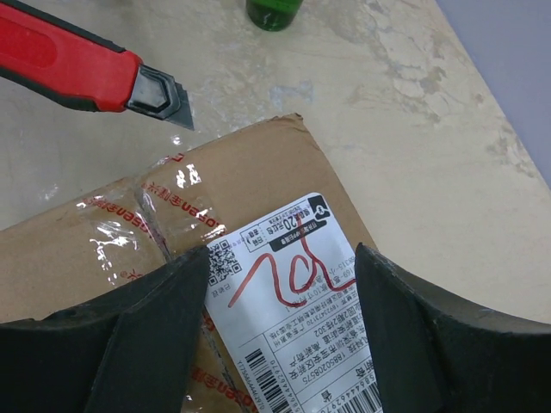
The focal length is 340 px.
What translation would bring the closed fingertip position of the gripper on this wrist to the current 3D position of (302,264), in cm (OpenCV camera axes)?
(1.1, 0.8, 2.0)

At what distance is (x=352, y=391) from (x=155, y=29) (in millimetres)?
403

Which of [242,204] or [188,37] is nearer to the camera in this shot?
[242,204]

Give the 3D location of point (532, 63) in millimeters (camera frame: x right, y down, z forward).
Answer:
(302, -179, 403)

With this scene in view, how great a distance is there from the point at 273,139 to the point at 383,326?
11.1 centimetres

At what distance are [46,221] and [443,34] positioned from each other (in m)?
0.514

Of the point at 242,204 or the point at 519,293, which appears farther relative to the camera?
the point at 519,293

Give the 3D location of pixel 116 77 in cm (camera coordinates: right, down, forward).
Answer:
(-7.1, -5.8, 14.4)

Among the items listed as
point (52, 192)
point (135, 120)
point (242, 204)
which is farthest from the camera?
point (135, 120)

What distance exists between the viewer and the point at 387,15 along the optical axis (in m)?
0.447

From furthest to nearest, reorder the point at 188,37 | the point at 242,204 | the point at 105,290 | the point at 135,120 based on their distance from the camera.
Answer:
the point at 188,37, the point at 135,120, the point at 242,204, the point at 105,290

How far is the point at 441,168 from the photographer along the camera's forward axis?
413 mm

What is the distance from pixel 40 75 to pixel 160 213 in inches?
2.95

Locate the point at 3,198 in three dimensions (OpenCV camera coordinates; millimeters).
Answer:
(-259, -13, 310)

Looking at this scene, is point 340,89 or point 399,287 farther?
point 340,89

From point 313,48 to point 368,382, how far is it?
377mm

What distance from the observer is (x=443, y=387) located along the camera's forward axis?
6.8 cm

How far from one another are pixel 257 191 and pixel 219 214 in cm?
2.2

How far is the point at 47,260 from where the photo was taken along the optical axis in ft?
0.458

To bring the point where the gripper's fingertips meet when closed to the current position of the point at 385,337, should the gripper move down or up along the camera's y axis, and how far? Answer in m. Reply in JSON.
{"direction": "down", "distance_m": 0.021}

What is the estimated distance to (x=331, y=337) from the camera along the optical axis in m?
0.164

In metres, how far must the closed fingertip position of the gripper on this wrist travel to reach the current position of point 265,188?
0.038

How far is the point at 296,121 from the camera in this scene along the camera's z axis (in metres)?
0.187

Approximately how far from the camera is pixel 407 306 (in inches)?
3.40

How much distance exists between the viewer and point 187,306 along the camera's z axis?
0.375 ft

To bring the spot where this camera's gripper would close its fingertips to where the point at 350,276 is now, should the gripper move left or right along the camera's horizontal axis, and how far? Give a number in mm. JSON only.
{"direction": "right", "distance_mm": 36}

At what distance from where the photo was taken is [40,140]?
32.8 cm
